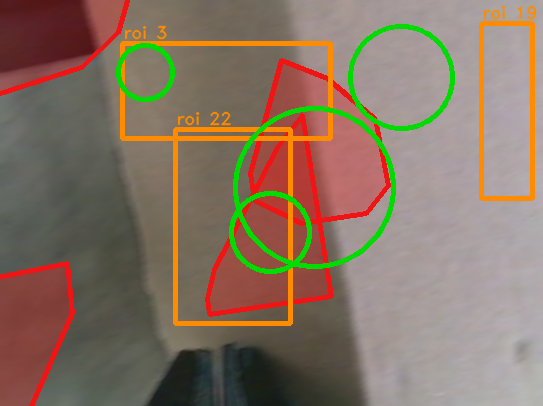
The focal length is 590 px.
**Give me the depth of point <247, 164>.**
Seen from the camera, point <247, 164> lies at a depth of 8.5 centimetres.

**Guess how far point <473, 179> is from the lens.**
Looking through the camera, point <473, 179> is about 9.4 centimetres away.

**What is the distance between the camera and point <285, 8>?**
By my estimate, point <285, 8> is 7.1 centimetres from the camera.

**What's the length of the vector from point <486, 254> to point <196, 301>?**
Measured in 3D, the distance from point <486, 254> to point <196, 301> is 4.9 centimetres.

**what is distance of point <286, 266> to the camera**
The depth at point <286, 266> is 8.6 centimetres.

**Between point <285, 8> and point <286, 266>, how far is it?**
The straight-line distance between point <286, 266> and point <285, 8> is 3.6 centimetres.

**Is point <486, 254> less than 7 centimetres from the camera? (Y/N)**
N

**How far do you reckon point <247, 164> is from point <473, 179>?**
The Euclidean distance from point <247, 164> to point <473, 179> measures 3.6 centimetres.

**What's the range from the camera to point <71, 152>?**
The depth at point <71, 152> is 10.7 centimetres.

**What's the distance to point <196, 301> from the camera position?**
Point <196, 301> appears at a camera distance of 10.6 centimetres.

